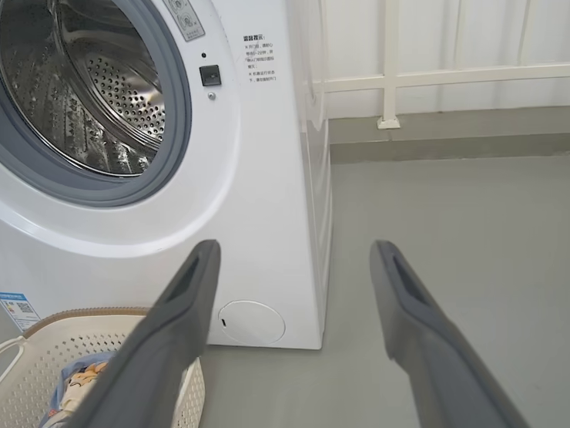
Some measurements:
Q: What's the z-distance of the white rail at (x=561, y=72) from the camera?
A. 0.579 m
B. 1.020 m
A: B
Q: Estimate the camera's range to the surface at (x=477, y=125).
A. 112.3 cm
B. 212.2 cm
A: A
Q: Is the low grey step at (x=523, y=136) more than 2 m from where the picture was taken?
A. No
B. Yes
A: A
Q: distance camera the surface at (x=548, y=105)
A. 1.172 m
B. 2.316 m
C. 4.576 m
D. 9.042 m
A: A
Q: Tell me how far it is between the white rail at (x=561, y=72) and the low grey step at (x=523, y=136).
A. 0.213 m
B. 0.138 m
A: A
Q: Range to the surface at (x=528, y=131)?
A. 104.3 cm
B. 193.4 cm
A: A
